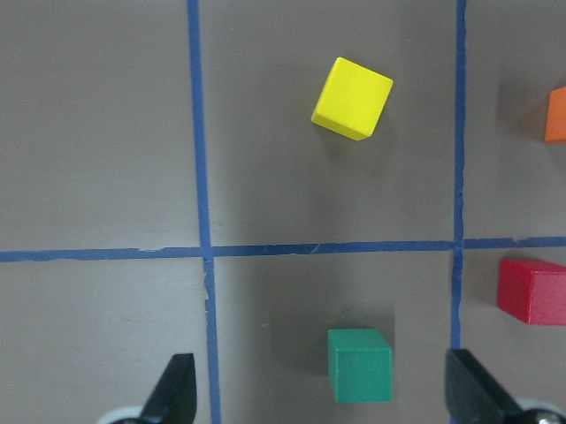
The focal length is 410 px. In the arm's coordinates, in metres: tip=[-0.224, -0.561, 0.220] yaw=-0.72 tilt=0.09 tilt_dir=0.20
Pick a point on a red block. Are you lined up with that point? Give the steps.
Red block: pixel (531, 291)
Where the gripper would land: (287, 263)
Gap right in the picture ~ 0.207 m
Gap up in the picture ~ -0.022 m
Picture right, in the arm's axes = (cos(yaw), sin(yaw)) = (cos(-0.72), sin(-0.72)) = (0.752, -0.659)
Picture up, in the arm's axes = (-sin(yaw), cos(yaw)) = (0.659, 0.752)
Move = gap right * picture right + gap up * picture up = 0.207 * (0.752, -0.659) + (-0.022) * (0.659, 0.752) = (0.141, -0.153) m
Goal = tip + move = (-0.224, -0.561) + (0.141, -0.153) = (-0.083, -0.714) m
Length of the move = sqrt(0.141**2 + (-0.153)**2) = 0.208 m
Lined up (within 0.02 m)? 0.208 >= 0.02, so no
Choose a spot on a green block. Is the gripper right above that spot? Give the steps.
Green block: pixel (360, 355)
Where the gripper would land: (287, 263)
Gap right in the picture ~ 0.058 m
Gap up in the picture ~ -0.073 m
Picture right, in the arm's axes = (cos(yaw), sin(yaw)) = (cos(-0.72), sin(-0.72)) = (0.752, -0.659)
Picture up, in the arm's axes = (-sin(yaw), cos(yaw)) = (0.659, 0.752)
Move = gap right * picture right + gap up * picture up = 0.058 * (0.752, -0.659) + (-0.073) * (0.659, 0.752) = (-0.004, -0.093) m
Goal = tip + move = (-0.224, -0.561) + (-0.004, -0.093) = (-0.228, -0.654) m
Length of the move = sqrt((-0.004)**2 + (-0.093)**2) = 0.093 m
Lined up (within 0.02 m)? 0.093 >= 0.02, so no
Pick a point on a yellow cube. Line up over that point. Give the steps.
Yellow cube: pixel (350, 103)
Where the gripper would land: (287, 263)
Gap right in the picture ~ 0.051 m
Gap up in the picture ~ 0.138 m
Picture right, in the arm's axes = (cos(yaw), sin(yaw)) = (cos(-0.72), sin(-0.72)) = (0.752, -0.659)
Picture up, in the arm's axes = (-sin(yaw), cos(yaw)) = (0.659, 0.752)
Move = gap right * picture right + gap up * picture up = 0.051 * (0.752, -0.659) + 0.138 * (0.659, 0.752) = (0.129, 0.070) m
Goal = tip + move = (-0.224, -0.561) + (0.129, 0.070) = (-0.095, -0.491) m
Length of the move = sqrt(0.129**2 + 0.070**2) = 0.147 m
Lined up before the move (within 0.02 m)? 0.147 >= 0.02, so no
